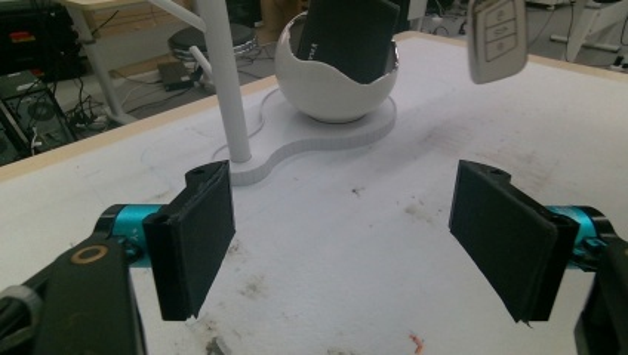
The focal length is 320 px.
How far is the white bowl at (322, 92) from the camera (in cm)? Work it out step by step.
Physical size ≈ 12.6 cm
Edges: (275, 55), (390, 92)
Size in pixels = sqrt((390 - 275)^2 + (92 - 55)^2) = 121 px
Distance = focal length * physical size / size in pixels = 320 * 12.6 / 121 = 33.3 cm
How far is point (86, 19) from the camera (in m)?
1.521
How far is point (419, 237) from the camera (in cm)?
25.0
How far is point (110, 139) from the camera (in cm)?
37.2
